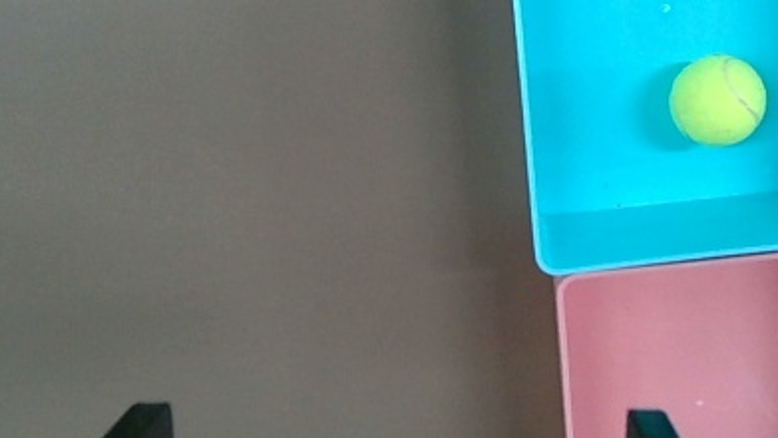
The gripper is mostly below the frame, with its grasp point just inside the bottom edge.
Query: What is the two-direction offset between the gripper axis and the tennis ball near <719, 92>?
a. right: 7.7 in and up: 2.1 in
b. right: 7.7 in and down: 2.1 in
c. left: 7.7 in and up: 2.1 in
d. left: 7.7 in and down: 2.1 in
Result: a
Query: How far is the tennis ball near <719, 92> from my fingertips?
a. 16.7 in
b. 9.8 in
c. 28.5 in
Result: a
